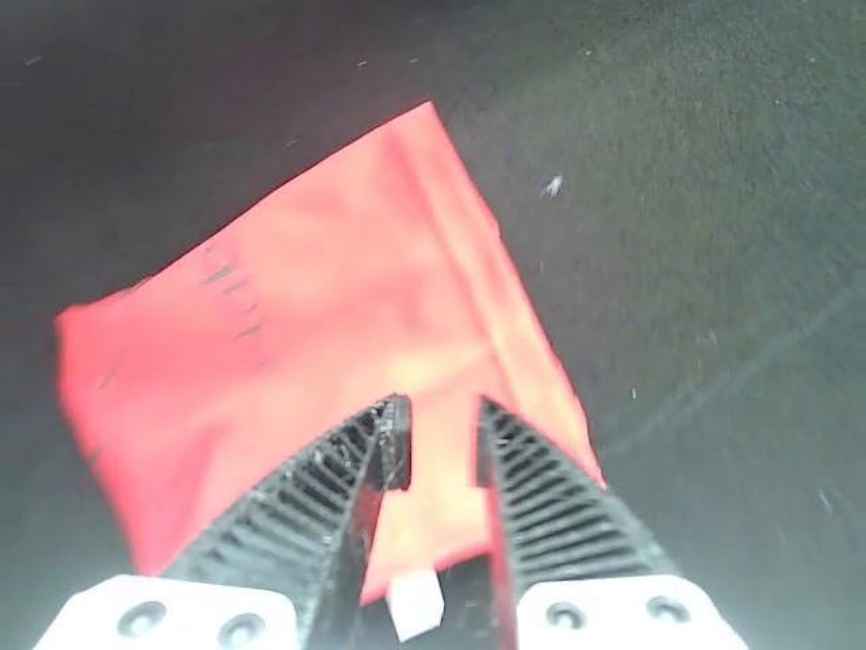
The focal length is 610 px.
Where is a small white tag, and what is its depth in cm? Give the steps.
Location: (417, 603)
Opposite edges: (390, 612), (442, 596)
Span in the image = sqrt((442 - 390)**2 + (612 - 596)**2) = 54 px
True span ~ 1.8 cm
Distance = focal length * true span / span in the image = 610 * 1.8 / 54 = 20.3 cm
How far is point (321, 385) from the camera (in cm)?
21.1
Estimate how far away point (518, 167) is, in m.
0.251
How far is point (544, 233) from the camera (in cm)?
24.6
